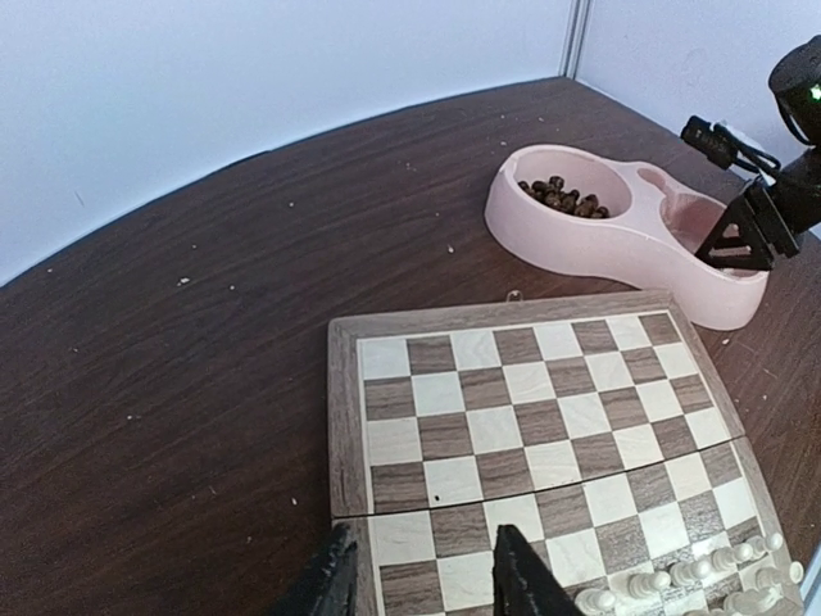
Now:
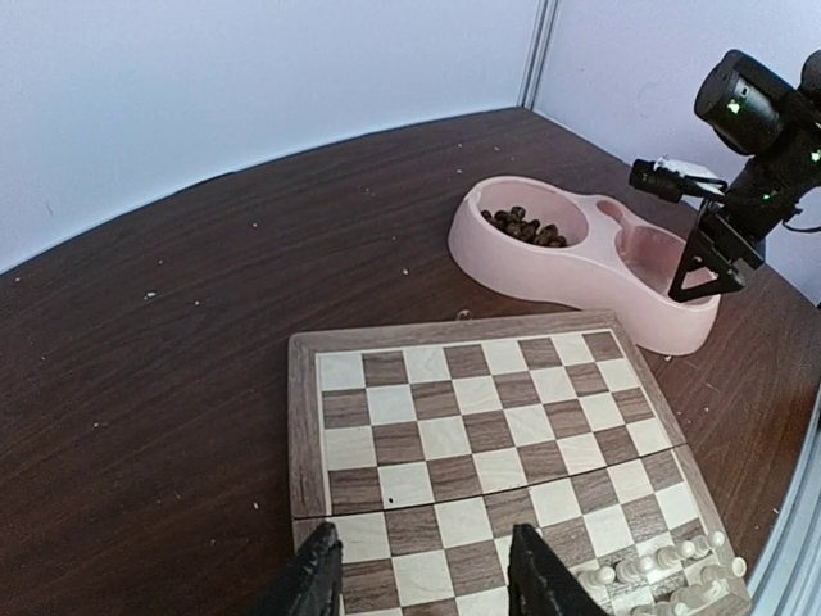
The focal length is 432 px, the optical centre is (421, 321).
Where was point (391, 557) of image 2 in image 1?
[436, 559]
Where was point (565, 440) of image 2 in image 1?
[621, 432]
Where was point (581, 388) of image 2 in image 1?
[638, 374]
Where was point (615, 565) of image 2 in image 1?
[669, 567]
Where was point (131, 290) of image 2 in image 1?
[164, 277]
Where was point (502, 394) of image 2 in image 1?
[555, 382]
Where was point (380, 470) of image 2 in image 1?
[426, 465]
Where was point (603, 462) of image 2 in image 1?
[661, 456]
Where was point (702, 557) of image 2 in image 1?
[758, 559]
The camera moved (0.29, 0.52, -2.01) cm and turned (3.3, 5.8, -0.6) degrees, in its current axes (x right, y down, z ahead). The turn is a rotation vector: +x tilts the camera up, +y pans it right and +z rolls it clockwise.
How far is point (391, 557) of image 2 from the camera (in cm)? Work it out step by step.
In image 1: (436, 559)
Lens distortion: too large to triangulate
Depth: about 21.9 cm
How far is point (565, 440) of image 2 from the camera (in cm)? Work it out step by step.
In image 1: (621, 432)
Lens distortion: too large to triangulate
Depth: about 28.0 cm
